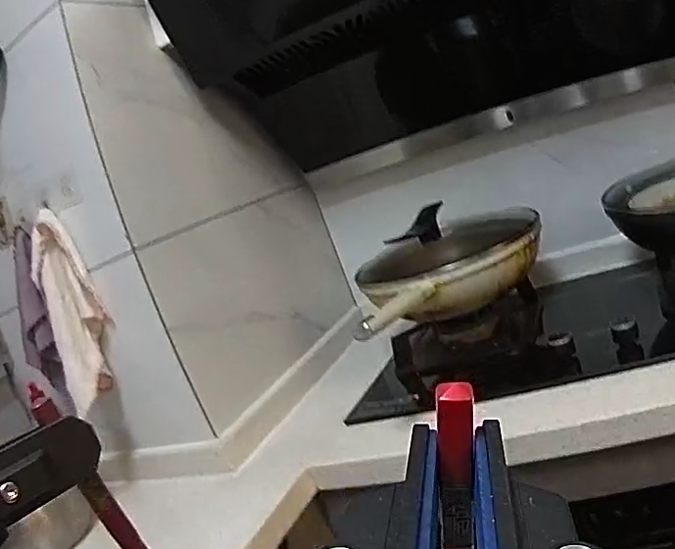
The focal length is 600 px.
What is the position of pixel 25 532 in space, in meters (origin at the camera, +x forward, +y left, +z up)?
(0.778, 0.493, -0.375)

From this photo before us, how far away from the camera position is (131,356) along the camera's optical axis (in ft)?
2.992

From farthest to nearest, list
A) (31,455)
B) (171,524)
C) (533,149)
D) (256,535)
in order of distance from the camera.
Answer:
1. (533,149)
2. (171,524)
3. (256,535)
4. (31,455)

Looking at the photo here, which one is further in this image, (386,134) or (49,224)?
(386,134)

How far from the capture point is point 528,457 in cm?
67.9

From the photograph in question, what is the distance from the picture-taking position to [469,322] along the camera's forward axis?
0.992m

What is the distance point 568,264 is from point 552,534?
1161mm

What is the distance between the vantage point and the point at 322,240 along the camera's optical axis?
1.343 meters

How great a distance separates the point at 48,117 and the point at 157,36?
0.819ft

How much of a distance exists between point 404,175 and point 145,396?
68.8 cm

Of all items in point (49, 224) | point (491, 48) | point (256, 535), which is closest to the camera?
point (256, 535)

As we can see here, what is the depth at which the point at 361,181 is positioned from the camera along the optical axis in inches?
51.48

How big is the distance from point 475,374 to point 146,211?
55.5cm

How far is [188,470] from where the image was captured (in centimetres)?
92.6

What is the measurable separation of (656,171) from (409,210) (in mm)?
546

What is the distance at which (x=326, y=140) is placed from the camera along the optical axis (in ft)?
3.954

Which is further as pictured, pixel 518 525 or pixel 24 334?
pixel 24 334

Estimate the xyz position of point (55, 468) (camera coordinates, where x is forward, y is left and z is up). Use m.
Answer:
(0.152, 0.081, -0.052)

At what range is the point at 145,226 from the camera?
878 millimetres

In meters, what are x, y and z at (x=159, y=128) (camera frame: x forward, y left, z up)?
(0.949, 0.298, 0.235)

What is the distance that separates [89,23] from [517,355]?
846mm

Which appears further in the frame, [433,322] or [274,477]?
[433,322]

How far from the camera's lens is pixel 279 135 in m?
1.210
